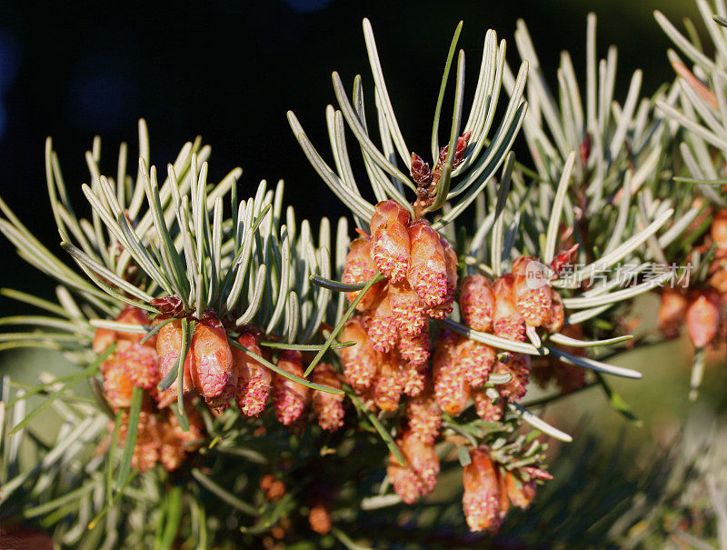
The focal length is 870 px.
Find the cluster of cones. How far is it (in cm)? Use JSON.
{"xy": [409, 337], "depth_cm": 10.1}
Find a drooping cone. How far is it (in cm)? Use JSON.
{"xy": [251, 375], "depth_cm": 10.2}
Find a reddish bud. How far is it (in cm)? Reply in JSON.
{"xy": [427, 265], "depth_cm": 9.7}
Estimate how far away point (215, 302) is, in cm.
10.5
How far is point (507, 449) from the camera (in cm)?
11.2
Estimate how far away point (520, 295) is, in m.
0.106
